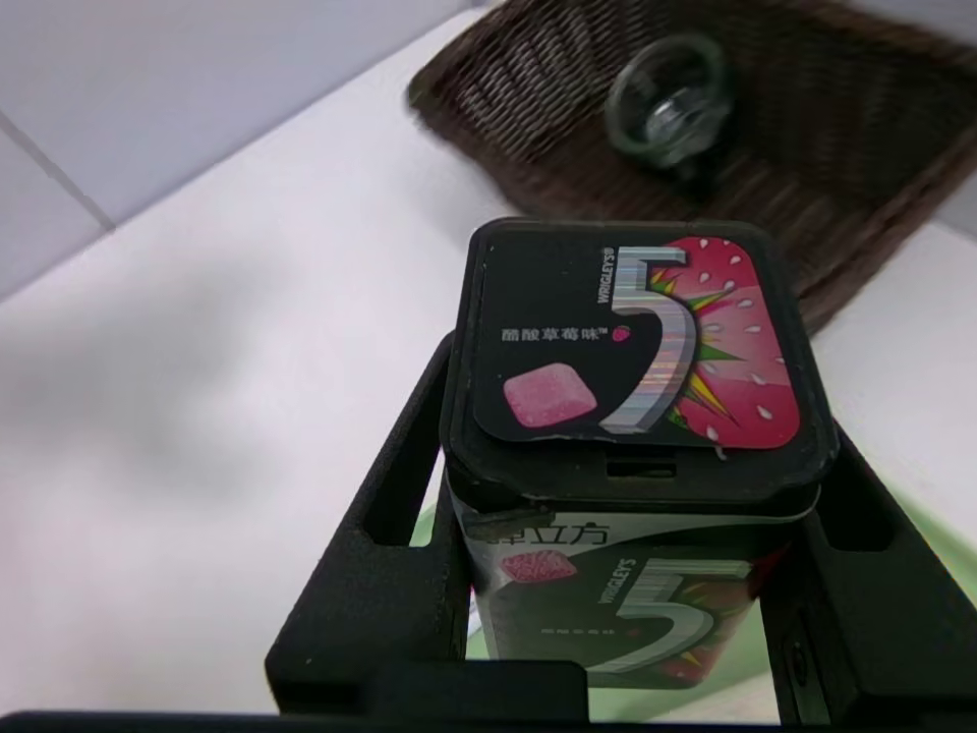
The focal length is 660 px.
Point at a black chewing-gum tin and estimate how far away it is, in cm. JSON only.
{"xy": [641, 436], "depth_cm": 8.1}
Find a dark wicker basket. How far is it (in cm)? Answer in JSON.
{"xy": [880, 105], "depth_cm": 34.7}
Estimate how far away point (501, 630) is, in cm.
11.2
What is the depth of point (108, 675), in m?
0.339
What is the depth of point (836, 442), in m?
0.082
